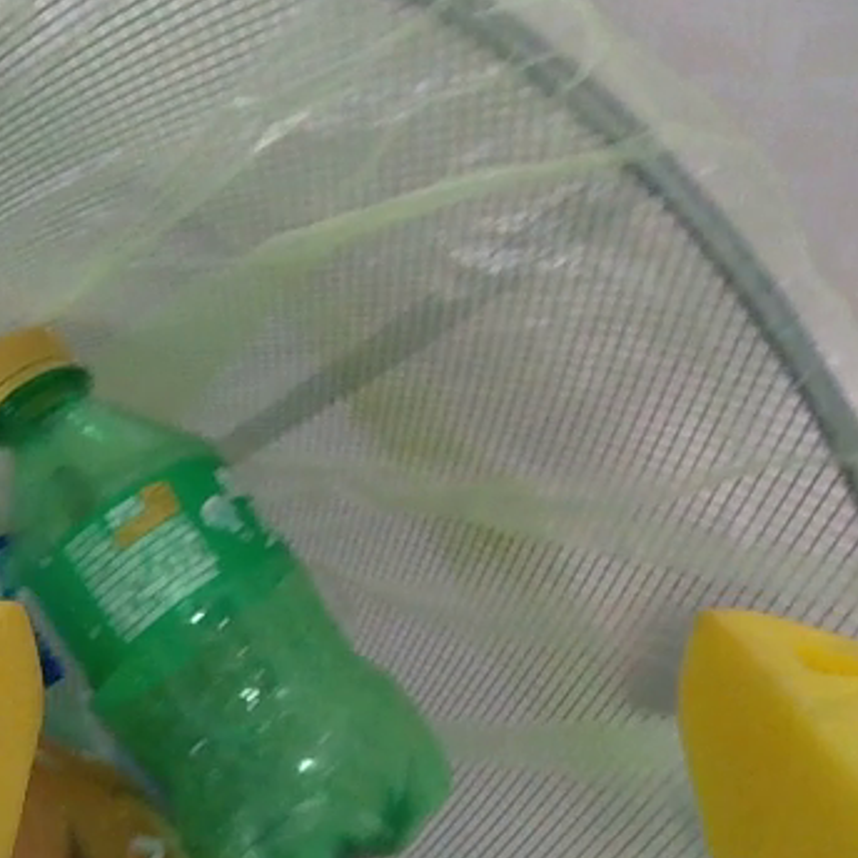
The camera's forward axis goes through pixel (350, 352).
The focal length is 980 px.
Operator: Relative to the gripper's fingertips, what are the x, y and z of the green bottle? Camera axes x right, y down, z forward; units centimeters.
Robot: -3.3, 4.0, 12.0
